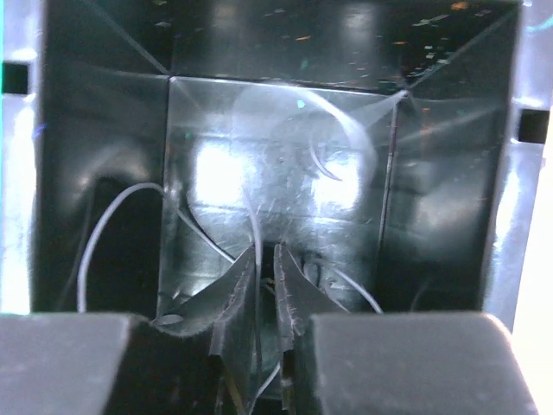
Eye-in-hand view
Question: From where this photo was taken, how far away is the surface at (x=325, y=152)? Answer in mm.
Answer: Depth: 160 mm.

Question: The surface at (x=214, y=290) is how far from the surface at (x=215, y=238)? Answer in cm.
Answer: Somewhere around 6.8 cm.

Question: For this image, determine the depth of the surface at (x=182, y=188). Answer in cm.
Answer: 16.4 cm from the camera.

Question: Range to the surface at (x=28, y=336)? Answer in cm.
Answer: Estimated at 3.3 cm.

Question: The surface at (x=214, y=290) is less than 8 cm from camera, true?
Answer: Nope

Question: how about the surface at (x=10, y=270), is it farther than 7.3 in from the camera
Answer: Nope

